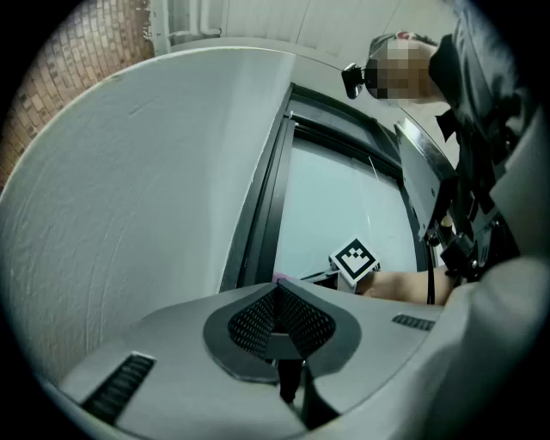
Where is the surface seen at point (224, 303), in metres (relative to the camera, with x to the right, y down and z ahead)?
(-0.032, 0.052, 0.069)

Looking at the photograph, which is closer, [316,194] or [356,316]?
[356,316]

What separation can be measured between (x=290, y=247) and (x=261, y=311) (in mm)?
300

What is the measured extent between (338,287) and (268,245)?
163mm

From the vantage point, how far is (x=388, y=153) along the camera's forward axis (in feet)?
2.634

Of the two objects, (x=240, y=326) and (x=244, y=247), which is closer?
(x=240, y=326)

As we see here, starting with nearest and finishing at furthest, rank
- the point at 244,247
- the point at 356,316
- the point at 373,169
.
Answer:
the point at 356,316
the point at 244,247
the point at 373,169

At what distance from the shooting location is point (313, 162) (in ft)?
1.820

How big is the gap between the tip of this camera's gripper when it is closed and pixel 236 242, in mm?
173

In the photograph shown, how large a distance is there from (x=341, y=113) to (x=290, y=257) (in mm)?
1601

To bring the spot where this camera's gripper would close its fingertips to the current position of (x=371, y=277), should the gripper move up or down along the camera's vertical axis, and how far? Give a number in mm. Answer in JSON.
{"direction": "down", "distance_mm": 45}

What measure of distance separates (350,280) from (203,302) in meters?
0.218

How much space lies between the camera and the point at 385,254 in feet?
1.445

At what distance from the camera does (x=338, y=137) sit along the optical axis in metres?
0.565

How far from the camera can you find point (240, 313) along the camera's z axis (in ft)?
0.202

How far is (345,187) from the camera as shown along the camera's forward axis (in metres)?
0.536

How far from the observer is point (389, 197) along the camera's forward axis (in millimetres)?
605

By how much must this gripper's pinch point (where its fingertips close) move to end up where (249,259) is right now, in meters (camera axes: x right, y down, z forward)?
(-0.065, 0.033, 0.156)

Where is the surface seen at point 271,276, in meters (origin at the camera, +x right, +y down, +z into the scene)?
(-0.009, 0.118, 0.257)

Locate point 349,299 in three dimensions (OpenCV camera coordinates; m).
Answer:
(0.049, 0.054, 0.072)

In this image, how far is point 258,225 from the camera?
301mm

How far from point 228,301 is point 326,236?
0.396m

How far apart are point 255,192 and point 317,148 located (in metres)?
0.505

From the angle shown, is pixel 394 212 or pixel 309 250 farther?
pixel 394 212

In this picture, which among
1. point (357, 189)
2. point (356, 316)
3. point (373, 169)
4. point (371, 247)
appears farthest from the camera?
point (373, 169)

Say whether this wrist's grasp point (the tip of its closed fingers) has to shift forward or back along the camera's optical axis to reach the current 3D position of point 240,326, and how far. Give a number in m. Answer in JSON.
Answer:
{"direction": "back", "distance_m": 0.050}

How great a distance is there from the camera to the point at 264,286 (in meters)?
0.096
